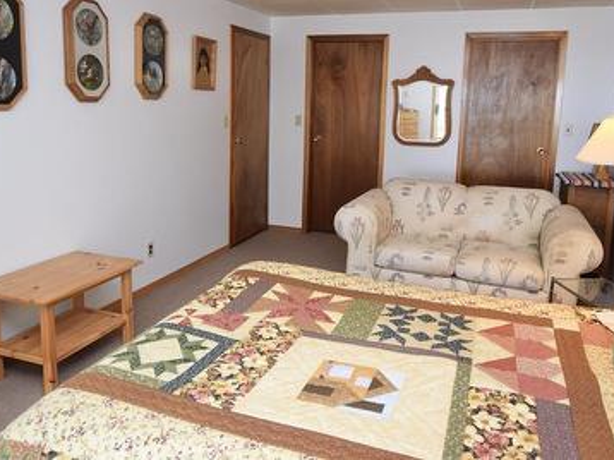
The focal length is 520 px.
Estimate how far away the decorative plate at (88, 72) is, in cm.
297.1
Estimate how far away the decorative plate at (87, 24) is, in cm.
293.4
